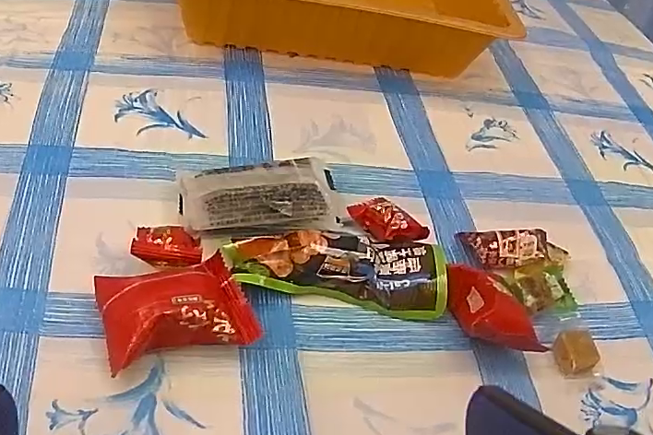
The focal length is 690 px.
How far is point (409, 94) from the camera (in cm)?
49.2
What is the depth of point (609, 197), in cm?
43.5
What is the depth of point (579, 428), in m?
0.298
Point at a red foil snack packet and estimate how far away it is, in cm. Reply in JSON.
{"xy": [171, 309], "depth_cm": 28.9}
